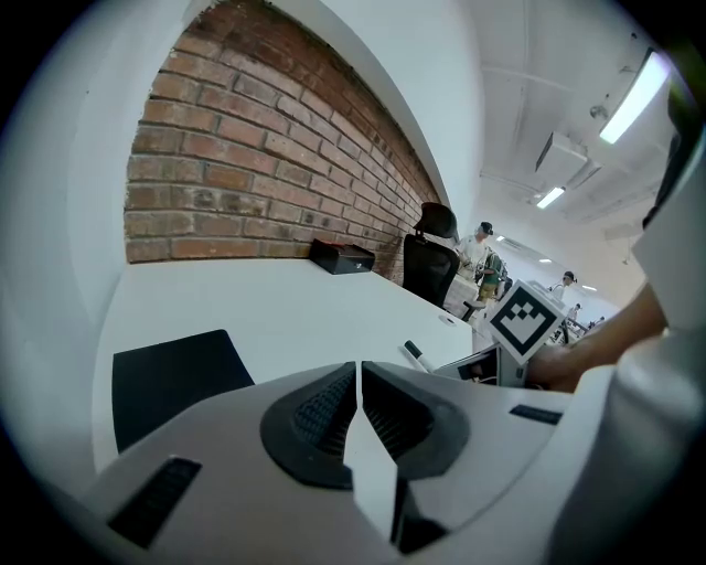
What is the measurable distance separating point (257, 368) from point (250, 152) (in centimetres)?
46.3

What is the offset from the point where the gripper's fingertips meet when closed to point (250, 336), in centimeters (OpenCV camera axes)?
(-15.9, 2.8, 10.0)

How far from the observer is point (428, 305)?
582mm

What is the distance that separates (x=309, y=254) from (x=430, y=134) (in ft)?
2.640

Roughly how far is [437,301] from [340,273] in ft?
2.259

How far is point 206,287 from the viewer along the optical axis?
257mm

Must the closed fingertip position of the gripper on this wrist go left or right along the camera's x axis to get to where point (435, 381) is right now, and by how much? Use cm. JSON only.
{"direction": "right", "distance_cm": 3.2}

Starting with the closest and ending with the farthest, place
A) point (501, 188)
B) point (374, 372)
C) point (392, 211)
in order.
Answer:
point (374, 372) < point (392, 211) < point (501, 188)

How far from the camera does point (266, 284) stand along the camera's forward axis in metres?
0.351

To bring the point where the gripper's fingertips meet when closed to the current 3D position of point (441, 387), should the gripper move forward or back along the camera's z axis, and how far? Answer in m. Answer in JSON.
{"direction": "back", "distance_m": 0.046}

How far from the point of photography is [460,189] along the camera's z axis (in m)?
1.498

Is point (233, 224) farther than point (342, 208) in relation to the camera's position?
No

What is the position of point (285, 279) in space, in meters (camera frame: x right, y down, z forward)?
(-0.178, 0.000, 0.400)

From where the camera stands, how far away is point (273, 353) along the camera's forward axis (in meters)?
0.199

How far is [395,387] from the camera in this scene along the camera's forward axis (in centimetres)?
7.1

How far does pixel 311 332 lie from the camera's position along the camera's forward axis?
0.870 ft

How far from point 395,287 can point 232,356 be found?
0.576 metres

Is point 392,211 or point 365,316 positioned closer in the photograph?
point 365,316

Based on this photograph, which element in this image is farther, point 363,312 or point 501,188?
point 501,188

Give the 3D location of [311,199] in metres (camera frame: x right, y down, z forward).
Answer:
(-0.147, -0.267, 0.513)

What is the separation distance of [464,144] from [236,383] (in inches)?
76.28

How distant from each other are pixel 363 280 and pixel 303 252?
0.788 feet

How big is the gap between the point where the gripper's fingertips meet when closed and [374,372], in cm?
2.1

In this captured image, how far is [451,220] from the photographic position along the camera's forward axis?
799 millimetres

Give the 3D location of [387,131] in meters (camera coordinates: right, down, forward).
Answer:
(0.145, -0.675, 0.607)

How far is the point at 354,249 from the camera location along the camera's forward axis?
70.2 cm

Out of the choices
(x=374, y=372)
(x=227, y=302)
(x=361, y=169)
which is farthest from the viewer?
(x=361, y=169)
